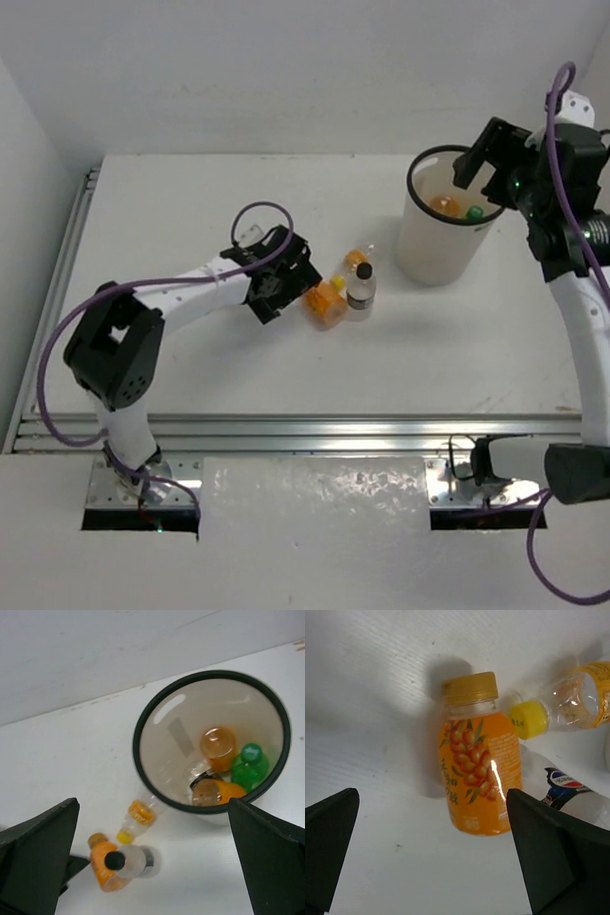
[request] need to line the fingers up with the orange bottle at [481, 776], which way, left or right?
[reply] Right.
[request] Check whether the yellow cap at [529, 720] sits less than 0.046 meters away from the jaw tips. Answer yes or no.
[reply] No.
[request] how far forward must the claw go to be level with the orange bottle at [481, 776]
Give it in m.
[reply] 0.022 meters.
